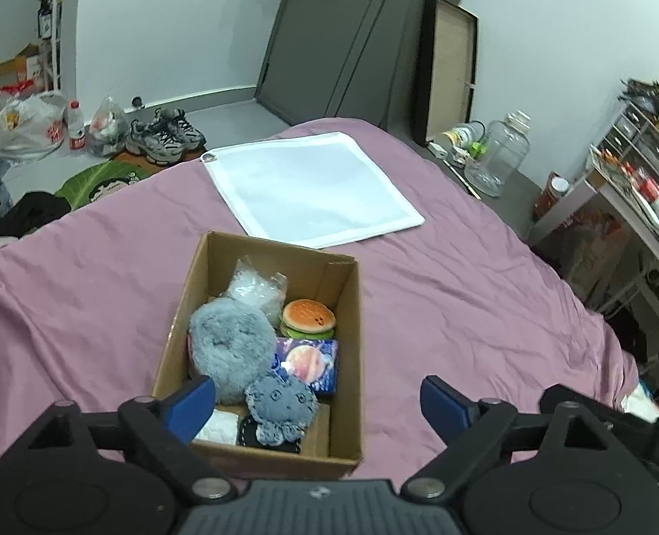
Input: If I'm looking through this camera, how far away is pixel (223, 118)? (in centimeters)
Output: The distance between the lens and pixel (223, 118) is 152.7 cm.
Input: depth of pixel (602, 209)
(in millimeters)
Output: The distance between the lens and pixel (602, 209) is 866 mm.
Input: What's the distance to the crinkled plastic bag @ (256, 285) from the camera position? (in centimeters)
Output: From the lens, the crinkled plastic bag @ (256, 285) is about 34.6 cm away.
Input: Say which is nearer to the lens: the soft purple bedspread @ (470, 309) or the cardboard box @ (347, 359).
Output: Out of the soft purple bedspread @ (470, 309) and the cardboard box @ (347, 359), closest to the camera is the cardboard box.
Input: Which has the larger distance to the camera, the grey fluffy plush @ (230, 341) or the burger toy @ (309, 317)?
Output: Checking the grey fluffy plush @ (230, 341) against the burger toy @ (309, 317), the farther from the camera turns out to be the burger toy.
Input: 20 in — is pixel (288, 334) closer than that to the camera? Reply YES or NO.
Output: YES.
